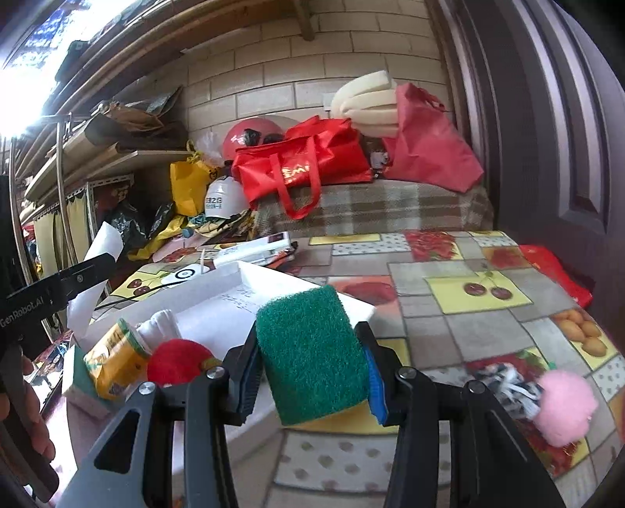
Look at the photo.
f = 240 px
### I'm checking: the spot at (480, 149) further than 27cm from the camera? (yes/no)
Yes.

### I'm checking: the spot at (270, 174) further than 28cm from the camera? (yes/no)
Yes.

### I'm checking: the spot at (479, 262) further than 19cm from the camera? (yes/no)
Yes.

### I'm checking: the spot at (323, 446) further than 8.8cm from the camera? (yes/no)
Yes.

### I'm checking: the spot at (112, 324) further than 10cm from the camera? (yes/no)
Yes.

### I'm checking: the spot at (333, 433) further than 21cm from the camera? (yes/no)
No.

